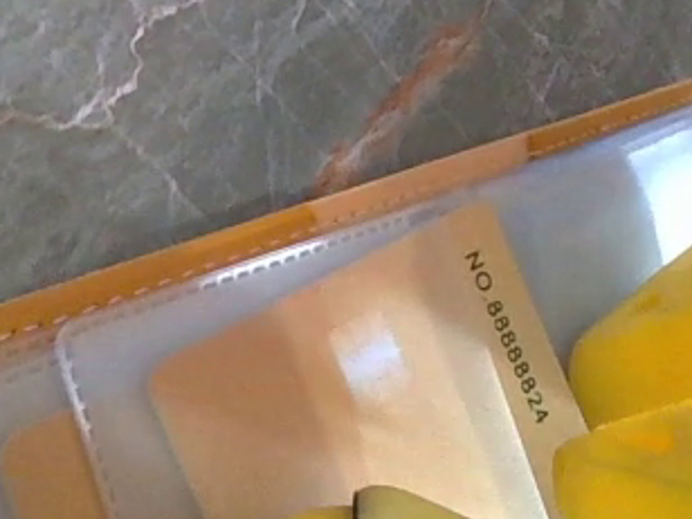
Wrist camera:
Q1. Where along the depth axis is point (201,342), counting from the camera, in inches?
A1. About 3.9 in.

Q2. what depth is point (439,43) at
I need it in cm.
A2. Somewhere near 13.3 cm.

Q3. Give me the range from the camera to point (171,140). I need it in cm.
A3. Maybe 10.4 cm.

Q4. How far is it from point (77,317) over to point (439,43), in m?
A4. 0.070 m

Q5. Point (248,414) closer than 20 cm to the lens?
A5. yes

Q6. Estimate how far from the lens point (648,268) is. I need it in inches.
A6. That's 5.8 in.

